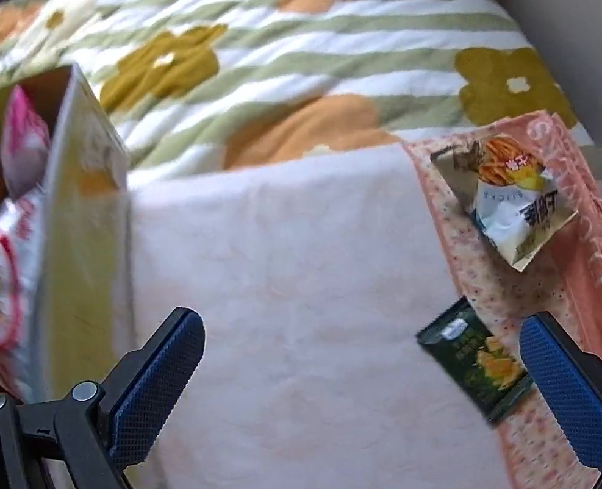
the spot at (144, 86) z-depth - 0.690 metres
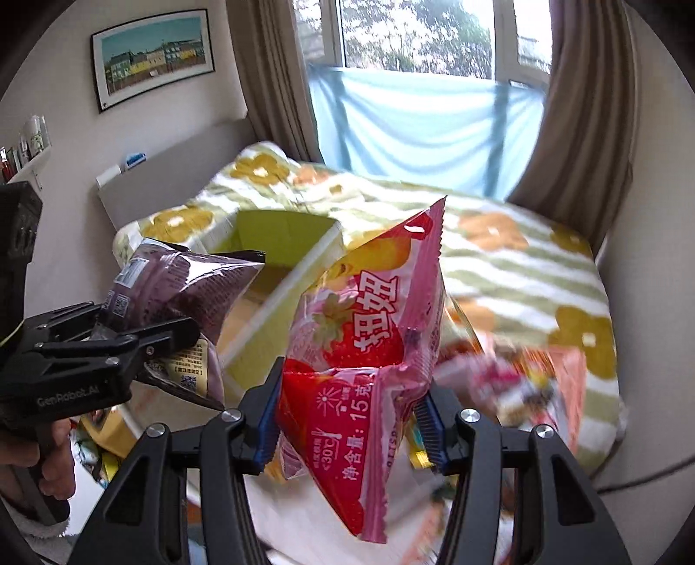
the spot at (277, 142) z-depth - 1.479 metres
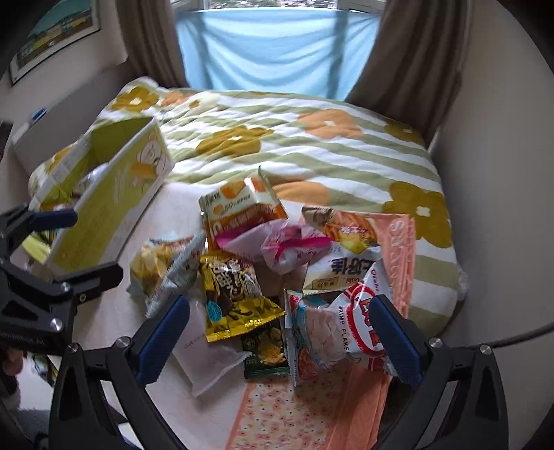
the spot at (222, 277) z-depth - 0.226 metres
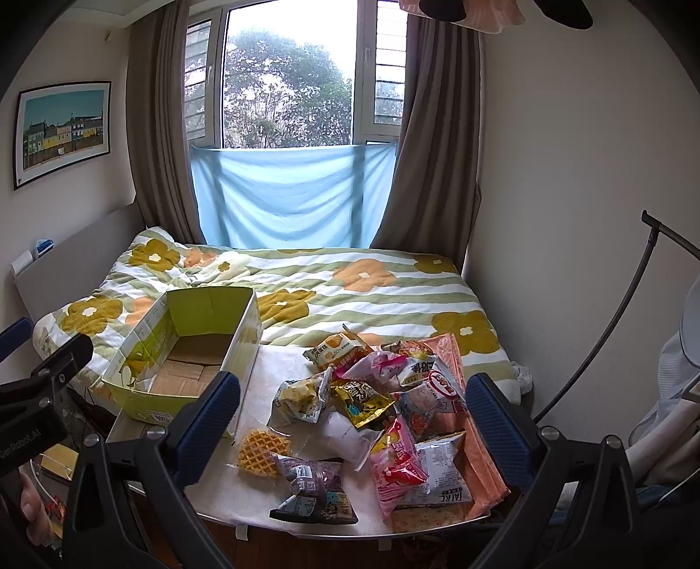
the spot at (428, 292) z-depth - 1.147 metres
